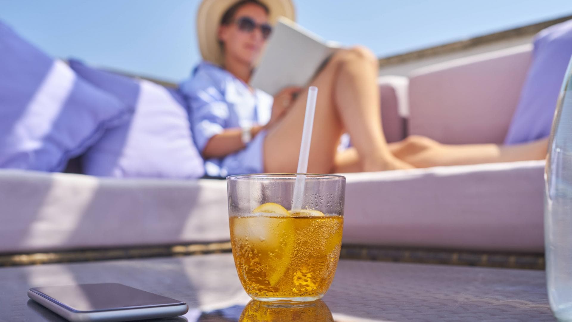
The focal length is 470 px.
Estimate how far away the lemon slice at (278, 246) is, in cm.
40.3
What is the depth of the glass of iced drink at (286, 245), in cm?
41.0
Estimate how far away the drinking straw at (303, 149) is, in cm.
48.1
